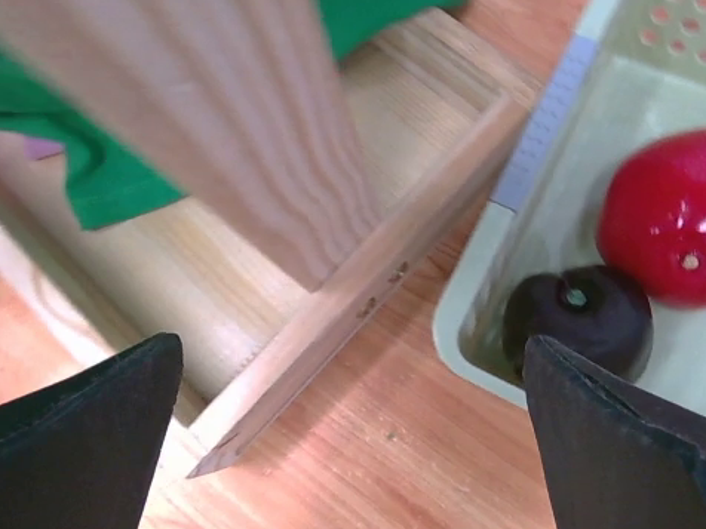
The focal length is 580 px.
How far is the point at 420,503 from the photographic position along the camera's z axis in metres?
0.275

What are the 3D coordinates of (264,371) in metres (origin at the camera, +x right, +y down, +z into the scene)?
(-0.038, 0.046, 0.249)

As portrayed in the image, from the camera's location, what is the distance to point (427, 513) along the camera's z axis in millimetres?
273

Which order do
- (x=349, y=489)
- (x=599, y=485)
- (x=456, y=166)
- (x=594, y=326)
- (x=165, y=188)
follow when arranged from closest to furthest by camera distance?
(x=599, y=485)
(x=594, y=326)
(x=456, y=166)
(x=349, y=489)
(x=165, y=188)

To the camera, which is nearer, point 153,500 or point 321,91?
point 321,91

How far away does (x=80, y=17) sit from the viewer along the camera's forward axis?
84mm

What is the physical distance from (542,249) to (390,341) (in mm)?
91

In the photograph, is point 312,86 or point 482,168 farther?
point 482,168

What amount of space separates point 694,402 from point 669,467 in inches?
8.87

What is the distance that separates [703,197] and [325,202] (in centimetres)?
14.9

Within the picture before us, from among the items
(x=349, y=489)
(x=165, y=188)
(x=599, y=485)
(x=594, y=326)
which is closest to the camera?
(x=599, y=485)

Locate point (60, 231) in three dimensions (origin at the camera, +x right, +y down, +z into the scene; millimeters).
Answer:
(-165, -18, 331)

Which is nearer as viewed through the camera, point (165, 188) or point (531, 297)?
point (531, 297)

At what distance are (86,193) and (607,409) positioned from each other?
0.982ft

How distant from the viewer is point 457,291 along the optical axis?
21.3cm

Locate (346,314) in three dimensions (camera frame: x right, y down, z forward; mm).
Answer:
(-3, 22, 257)

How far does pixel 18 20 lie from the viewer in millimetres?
79

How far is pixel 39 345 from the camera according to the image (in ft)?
1.066

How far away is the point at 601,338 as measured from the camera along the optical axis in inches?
8.98

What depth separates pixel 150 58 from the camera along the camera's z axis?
97mm

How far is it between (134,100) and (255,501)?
0.236 m

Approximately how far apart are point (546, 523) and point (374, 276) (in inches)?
5.63

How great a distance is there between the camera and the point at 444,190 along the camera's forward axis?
255 millimetres
